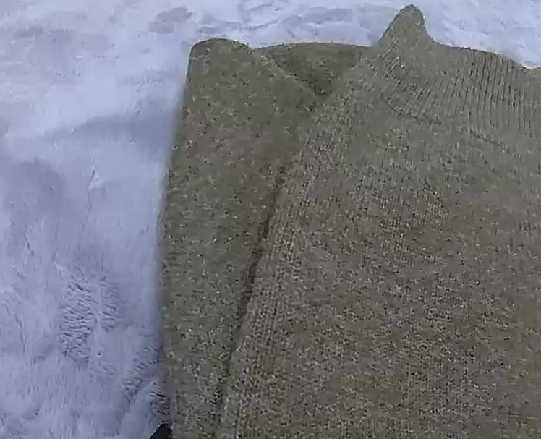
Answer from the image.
Prompt: nearer the camera? point (x=461, y=233) or point (x=233, y=74)
Use a full sentence.
Response: Checking point (x=461, y=233) against point (x=233, y=74), the one with less depth is point (x=461, y=233).

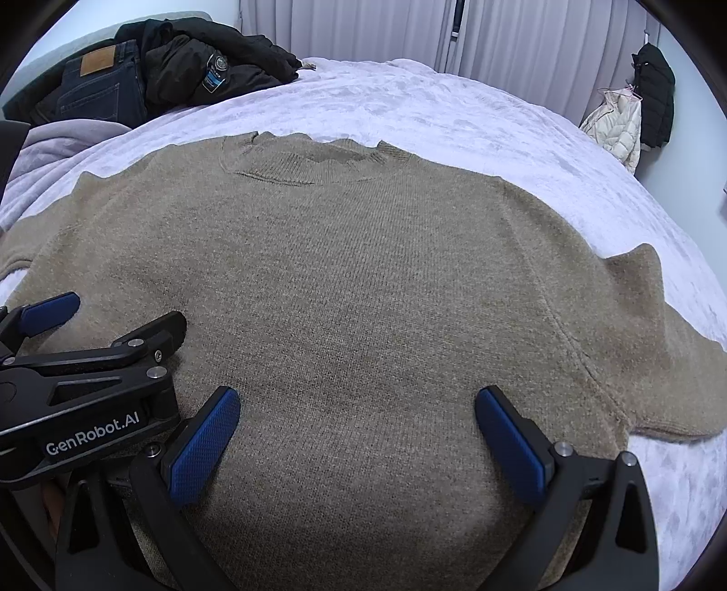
Prompt: nearer the camera? point (x=431, y=202) or point (x=474, y=353)
Use a full sentence.
Response: Checking point (x=431, y=202) against point (x=474, y=353), the one with less depth is point (x=474, y=353).

